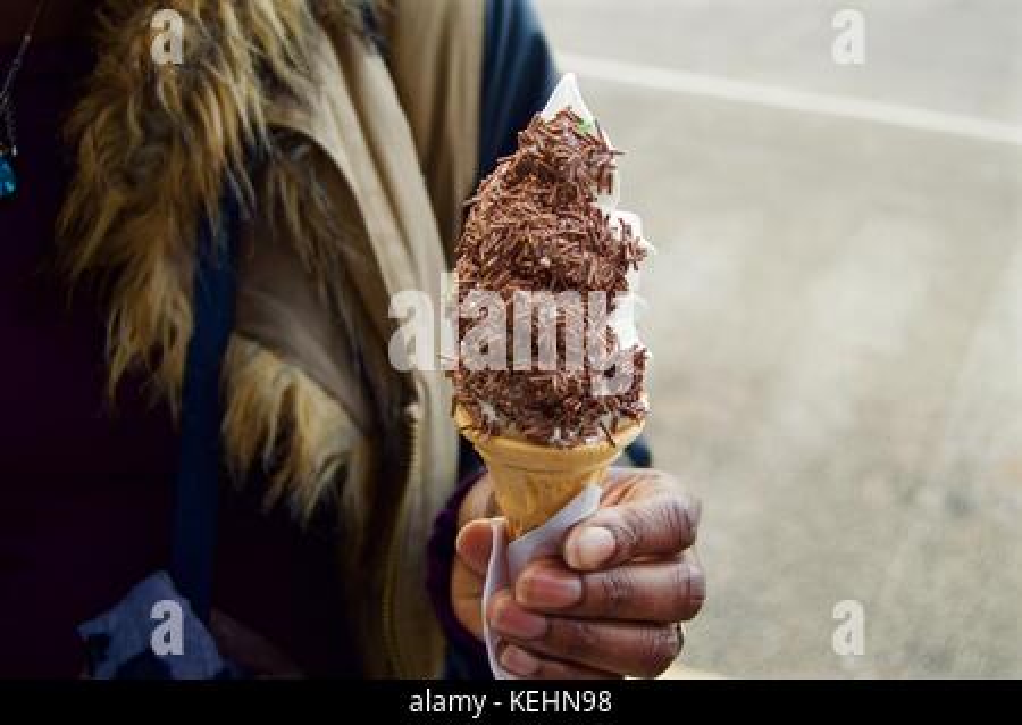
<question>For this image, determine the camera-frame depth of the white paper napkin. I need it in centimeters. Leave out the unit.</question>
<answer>58.7</answer>
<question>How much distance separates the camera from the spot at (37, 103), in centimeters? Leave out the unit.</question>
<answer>67.0</answer>
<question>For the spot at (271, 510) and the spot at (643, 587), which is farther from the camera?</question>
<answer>spot at (271, 510)</answer>
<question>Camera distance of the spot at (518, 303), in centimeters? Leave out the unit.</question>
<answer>56.6</answer>
